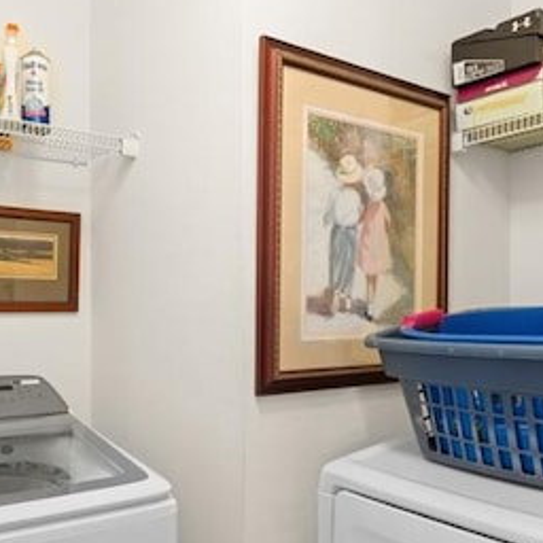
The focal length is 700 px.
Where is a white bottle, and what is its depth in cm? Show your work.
Position in the image: (9, 75)
Edge pixels: (7, 117), (11, 22)
Size in pixels = √((11 − 7)² + (117 − 22)²) = 95 px
Actual size ≈ 21.2 cm
Depth = focal length × actual size / size in pixels = 700 × 21.2 / 95 = 156.2 cm
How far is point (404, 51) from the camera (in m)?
1.514
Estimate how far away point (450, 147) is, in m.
1.618
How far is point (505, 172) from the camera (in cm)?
176.0
